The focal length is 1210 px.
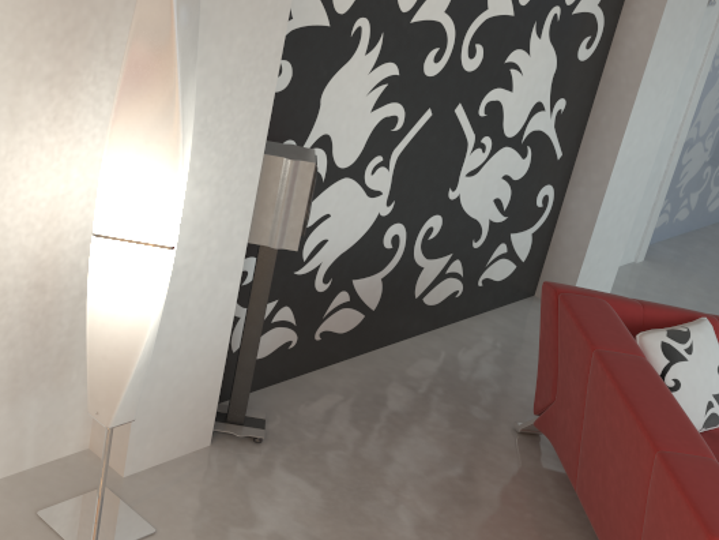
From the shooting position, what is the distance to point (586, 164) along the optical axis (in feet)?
19.4

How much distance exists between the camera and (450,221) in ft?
17.5

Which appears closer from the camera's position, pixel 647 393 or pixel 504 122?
pixel 647 393

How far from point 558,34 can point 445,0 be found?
0.88m

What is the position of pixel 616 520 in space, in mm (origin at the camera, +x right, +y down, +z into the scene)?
(810, 792, 3873)

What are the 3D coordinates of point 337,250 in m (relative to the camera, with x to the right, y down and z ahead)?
(-0.09, -0.08, 4.79)

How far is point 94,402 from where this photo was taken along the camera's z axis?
3591mm

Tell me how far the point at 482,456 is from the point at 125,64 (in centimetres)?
228

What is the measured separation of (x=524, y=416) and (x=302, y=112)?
166 cm

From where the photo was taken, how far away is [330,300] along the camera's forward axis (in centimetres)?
490

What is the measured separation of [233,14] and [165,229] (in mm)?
710

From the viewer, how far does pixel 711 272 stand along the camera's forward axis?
707 centimetres

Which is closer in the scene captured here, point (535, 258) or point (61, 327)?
point (61, 327)

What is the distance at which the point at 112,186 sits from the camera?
323cm

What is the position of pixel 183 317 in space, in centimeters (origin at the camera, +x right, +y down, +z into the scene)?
(-58, 15, 395)

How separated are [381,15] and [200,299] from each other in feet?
4.08

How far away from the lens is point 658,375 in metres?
3.98

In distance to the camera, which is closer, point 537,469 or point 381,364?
point 537,469

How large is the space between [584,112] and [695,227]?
2171 mm

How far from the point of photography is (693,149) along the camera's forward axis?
7.14 metres

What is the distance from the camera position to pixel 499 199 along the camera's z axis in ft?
18.2

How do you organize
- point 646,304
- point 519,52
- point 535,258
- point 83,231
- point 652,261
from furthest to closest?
point 652,261 → point 535,258 → point 519,52 → point 646,304 → point 83,231

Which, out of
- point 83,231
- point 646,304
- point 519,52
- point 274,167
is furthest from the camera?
point 519,52
